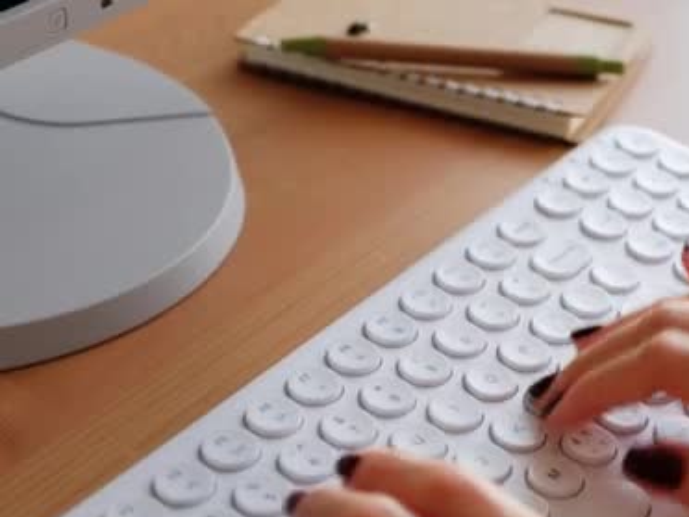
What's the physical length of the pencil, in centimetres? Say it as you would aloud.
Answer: eleven centimetres
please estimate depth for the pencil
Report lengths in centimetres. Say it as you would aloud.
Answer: seventy-four centimetres
